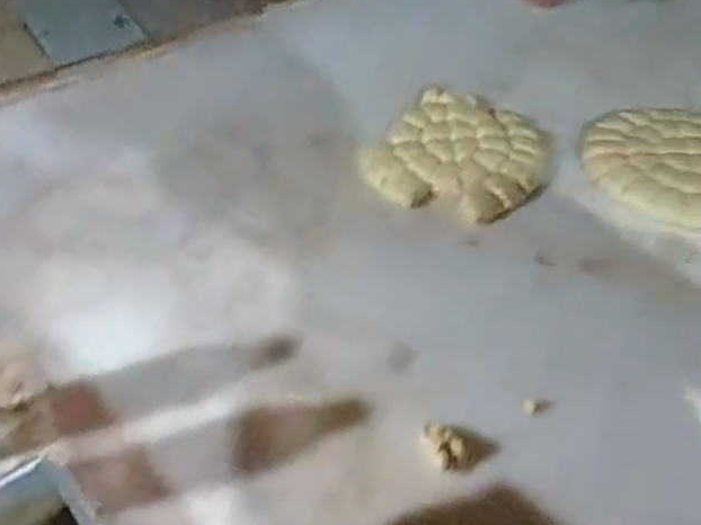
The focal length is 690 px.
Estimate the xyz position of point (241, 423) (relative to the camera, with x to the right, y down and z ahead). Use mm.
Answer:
(-108, 161, 693)

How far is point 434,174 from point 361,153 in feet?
0.34

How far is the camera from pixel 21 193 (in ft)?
3.51

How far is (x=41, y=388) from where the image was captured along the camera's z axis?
73.0 centimetres

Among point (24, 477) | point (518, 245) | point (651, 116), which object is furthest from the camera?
point (651, 116)

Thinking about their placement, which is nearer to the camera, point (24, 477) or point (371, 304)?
point (24, 477)

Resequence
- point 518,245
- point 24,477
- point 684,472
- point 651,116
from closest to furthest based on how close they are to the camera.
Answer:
point 24,477
point 684,472
point 518,245
point 651,116

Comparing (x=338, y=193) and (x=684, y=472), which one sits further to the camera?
(x=338, y=193)

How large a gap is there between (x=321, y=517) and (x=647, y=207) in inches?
22.99

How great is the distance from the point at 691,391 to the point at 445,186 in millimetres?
394

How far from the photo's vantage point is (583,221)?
89.0 cm

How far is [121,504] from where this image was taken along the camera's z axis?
603 mm

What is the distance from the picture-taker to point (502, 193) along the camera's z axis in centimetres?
89.8

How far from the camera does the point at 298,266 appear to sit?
91.3cm

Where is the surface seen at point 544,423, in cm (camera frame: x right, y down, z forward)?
(19.9, 16.4, 68.7)

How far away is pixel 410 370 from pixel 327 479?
0.14 m

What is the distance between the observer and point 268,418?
2.281 ft

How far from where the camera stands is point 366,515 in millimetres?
623

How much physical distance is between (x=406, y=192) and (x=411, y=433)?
13.78 inches

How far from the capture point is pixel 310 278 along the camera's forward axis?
2.987 feet

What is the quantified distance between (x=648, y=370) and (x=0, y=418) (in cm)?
66.2

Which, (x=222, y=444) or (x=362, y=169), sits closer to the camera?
(x=222, y=444)

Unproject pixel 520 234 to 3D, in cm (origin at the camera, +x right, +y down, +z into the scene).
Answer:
(22.3, -3.6, 89.7)
